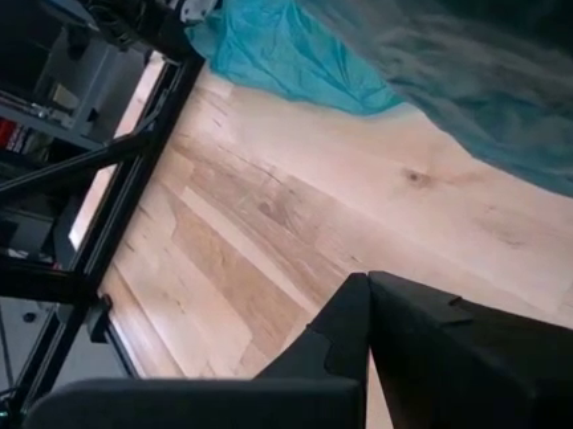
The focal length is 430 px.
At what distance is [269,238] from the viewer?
38.9 cm

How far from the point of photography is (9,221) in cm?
237.6

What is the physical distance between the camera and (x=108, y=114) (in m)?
2.445

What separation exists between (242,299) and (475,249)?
21.7 centimetres

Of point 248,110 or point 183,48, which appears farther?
point 183,48

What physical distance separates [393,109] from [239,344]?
23.8 centimetres

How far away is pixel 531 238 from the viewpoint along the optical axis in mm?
230

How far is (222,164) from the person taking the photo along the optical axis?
47.9 centimetres

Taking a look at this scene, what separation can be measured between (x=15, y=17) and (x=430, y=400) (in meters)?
3.530

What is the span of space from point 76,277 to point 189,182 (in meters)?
0.223

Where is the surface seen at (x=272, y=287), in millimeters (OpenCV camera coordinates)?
(-11, 63, 369)

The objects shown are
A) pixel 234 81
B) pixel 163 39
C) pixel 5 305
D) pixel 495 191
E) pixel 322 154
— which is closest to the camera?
pixel 495 191

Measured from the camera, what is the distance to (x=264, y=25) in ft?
1.395

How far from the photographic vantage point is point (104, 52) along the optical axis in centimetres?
226.3

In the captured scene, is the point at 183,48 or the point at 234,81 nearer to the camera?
the point at 234,81

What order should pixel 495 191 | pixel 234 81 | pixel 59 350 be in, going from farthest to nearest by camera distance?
pixel 59 350 > pixel 234 81 > pixel 495 191

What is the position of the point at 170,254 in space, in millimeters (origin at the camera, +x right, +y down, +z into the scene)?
(-131, 46, 504)

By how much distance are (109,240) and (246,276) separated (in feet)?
0.946

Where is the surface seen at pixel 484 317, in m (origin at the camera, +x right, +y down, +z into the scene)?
(0.032, 0.017, 0.067)

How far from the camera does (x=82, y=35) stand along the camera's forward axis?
2606 mm

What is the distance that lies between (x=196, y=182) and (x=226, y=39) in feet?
0.529

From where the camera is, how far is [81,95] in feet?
7.620
